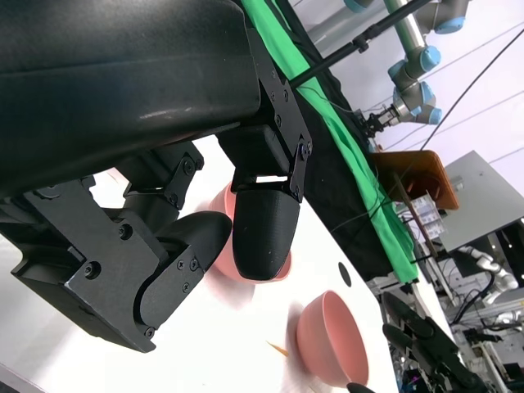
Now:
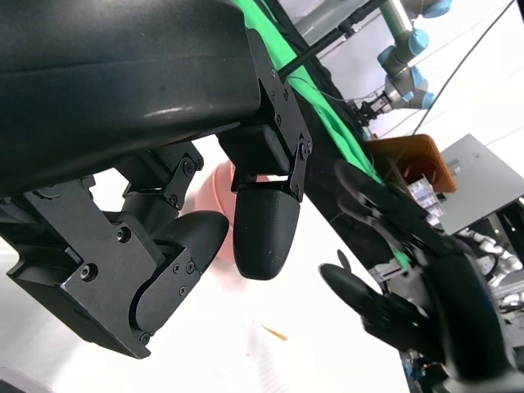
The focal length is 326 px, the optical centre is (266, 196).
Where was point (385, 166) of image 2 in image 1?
[389, 181]
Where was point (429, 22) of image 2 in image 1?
[441, 38]
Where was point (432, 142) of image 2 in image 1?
[437, 158]
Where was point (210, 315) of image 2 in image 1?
[217, 329]
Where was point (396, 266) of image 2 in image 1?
[394, 280]
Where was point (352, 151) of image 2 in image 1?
[358, 164]
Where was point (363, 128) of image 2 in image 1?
[369, 139]
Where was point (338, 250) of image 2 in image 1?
[339, 263]
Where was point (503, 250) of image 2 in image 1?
[499, 268]
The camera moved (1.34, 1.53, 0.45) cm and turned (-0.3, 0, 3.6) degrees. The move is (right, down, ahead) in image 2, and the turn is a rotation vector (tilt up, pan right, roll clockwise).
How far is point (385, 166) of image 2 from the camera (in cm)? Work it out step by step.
Same point in image 1: (389, 181)
Lens distortion: small
Corrected for the turn = (389, 181) rotated by (0.3, 0, -3.6) degrees = (388, 172)
Parallax in y = 172 - 166 = 6 px, too small to triangulate
Estimated depth ≈ 129.4 cm
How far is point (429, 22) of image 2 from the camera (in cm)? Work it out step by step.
Same point in image 1: (441, 38)
Lens distortion: small
Corrected for the turn = (441, 38) rotated by (0.3, 0, -3.6) degrees = (431, 25)
Parallax in y = 25 - 22 = 3 px, too small to triangulate
Estimated depth ≈ 186.9 cm
